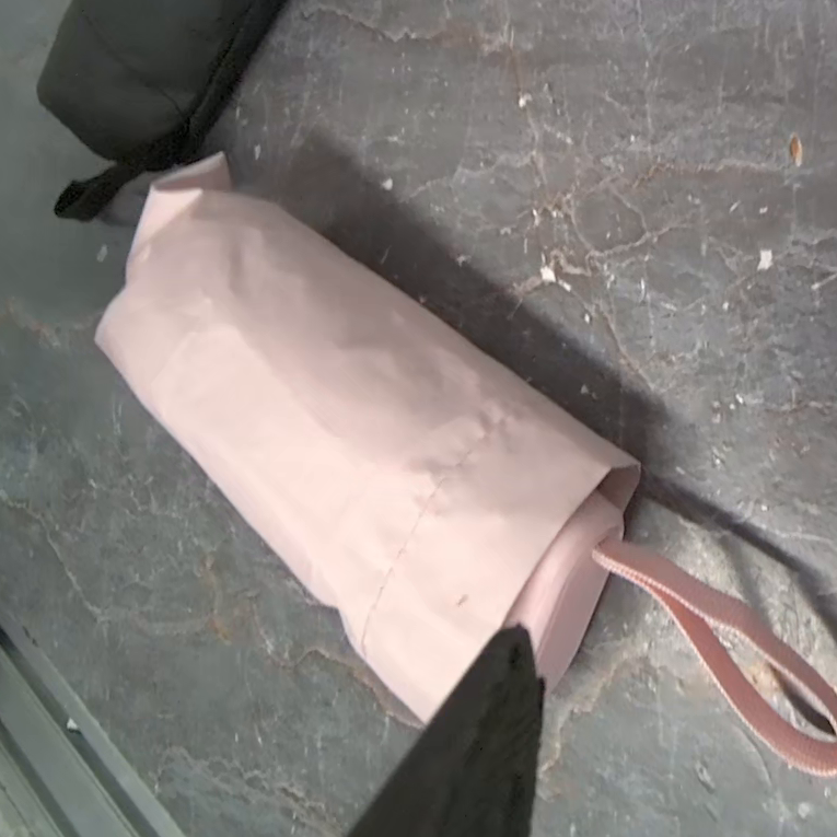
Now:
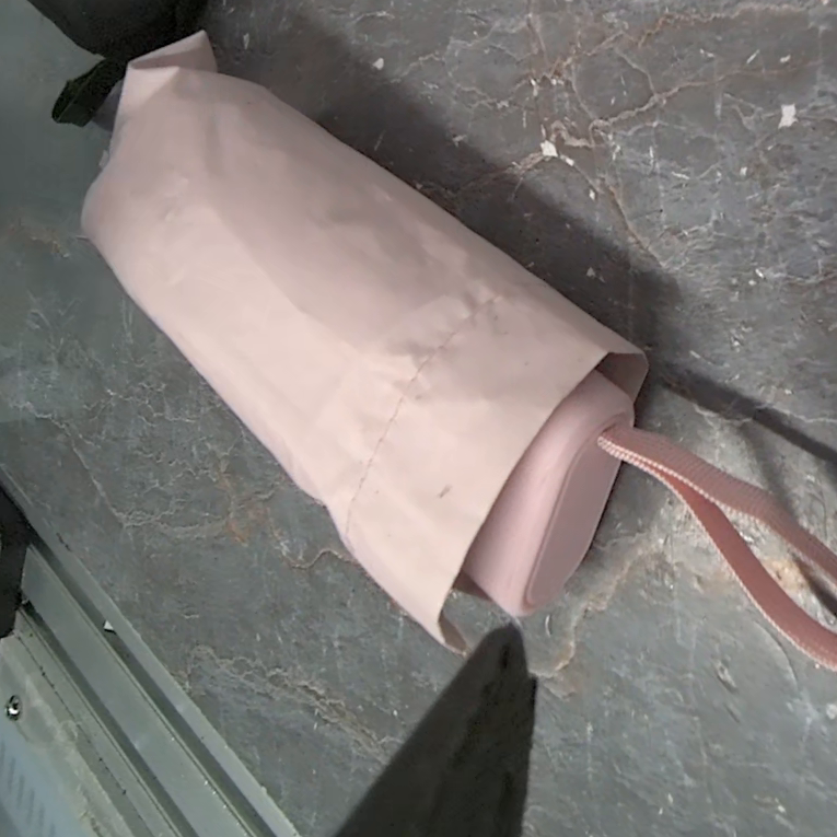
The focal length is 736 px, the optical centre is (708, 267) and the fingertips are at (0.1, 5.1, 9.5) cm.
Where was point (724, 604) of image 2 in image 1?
[704, 706]
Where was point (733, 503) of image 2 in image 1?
[714, 612]
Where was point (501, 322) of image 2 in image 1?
[513, 441]
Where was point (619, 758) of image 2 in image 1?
out of view
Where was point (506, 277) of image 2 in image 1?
[516, 397]
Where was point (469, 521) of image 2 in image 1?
[478, 630]
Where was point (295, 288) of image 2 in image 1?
[318, 406]
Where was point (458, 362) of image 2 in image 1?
[475, 479]
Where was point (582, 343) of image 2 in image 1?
[588, 460]
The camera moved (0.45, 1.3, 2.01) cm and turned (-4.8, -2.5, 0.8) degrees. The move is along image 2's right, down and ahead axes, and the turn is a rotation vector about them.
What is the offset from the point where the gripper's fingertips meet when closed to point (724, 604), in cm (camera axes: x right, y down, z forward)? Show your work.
Match in image 1: (704, 706)
Lens distortion: small, but non-square pixels can throw off triangulation
Depth by eye ≈ 15.8 cm
Right of the camera ≈ 0.3 cm
Down from the camera ≈ 6.8 cm
From the fingertips = (right, down, depth) - fingertips = (0.3, 6.8, 15.8) - (0.1, 5.1, 9.5) = (0.2, 1.7, 6.3) cm
Would closing now pinch that exact spot? no
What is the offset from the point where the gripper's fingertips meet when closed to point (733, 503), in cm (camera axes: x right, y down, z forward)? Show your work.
Match in image 1: (714, 612)
Lens distortion: small, but non-square pixels can throw off triangulation
Depth by eye ≈ 13.9 cm
Right of the camera ≈ 0.5 cm
Down from the camera ≈ 4.2 cm
From the fingertips = (right, down, depth) - fingertips = (0.5, 4.2, 13.9) - (0.1, 5.1, 9.5) = (0.4, -0.9, 4.4) cm
Would closing now pinch that exact spot? no
